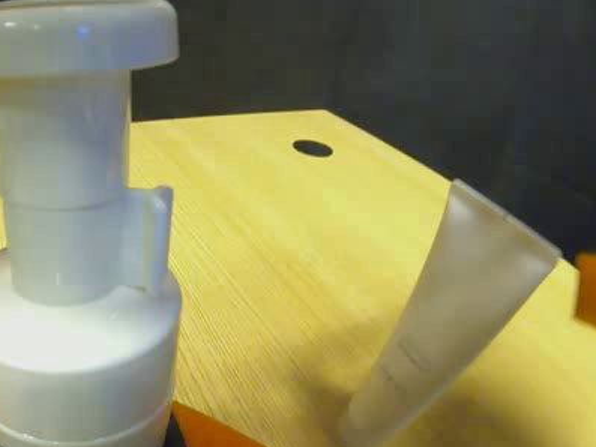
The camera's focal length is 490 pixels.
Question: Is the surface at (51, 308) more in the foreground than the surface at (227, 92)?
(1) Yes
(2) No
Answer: 1

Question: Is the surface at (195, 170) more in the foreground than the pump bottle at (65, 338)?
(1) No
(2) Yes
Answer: 1

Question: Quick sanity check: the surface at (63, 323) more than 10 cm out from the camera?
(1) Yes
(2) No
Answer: 2

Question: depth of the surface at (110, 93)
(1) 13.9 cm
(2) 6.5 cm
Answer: 2

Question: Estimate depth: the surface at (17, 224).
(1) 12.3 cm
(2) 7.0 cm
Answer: 2

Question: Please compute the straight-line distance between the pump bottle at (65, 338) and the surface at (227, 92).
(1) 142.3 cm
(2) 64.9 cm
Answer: 2

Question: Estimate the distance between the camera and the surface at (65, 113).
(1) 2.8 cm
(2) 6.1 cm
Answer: 2

